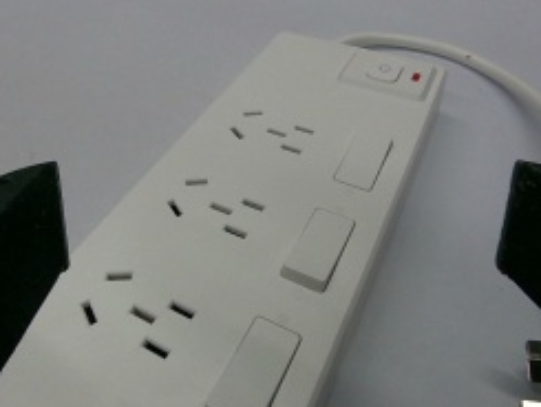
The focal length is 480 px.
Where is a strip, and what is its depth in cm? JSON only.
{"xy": [268, 215], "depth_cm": 16.0}
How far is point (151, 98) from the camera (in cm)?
25.3
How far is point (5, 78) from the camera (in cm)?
27.3
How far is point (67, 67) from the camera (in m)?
0.278
